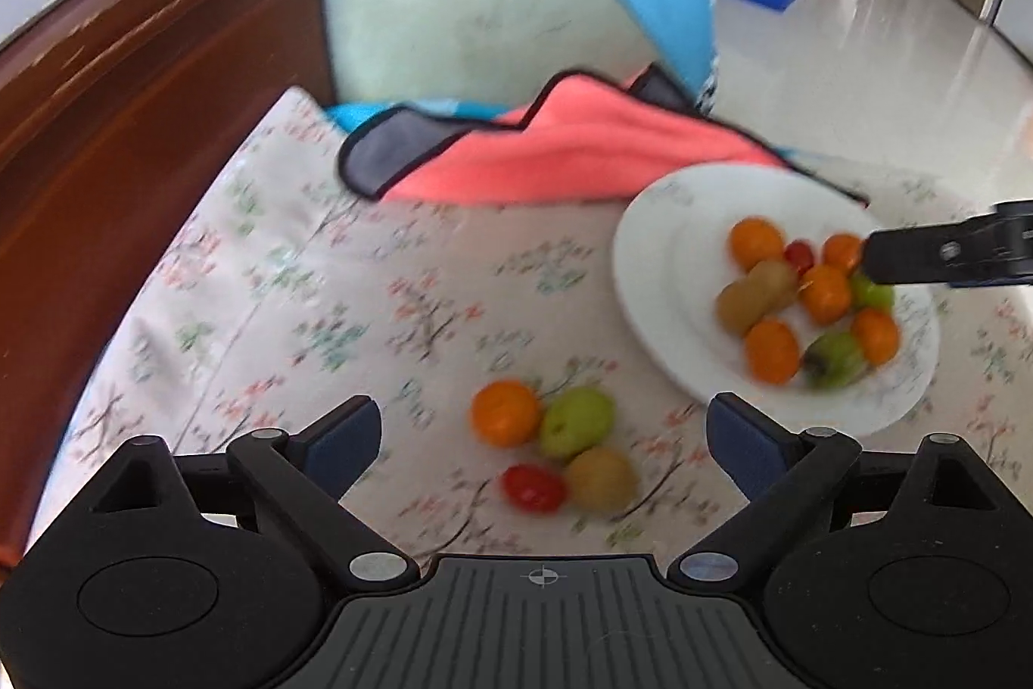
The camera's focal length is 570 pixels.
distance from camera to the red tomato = 0.215 metres.
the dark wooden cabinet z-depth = 0.225 metres.
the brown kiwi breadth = 0.029 metres.
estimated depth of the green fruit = 0.228 metres.
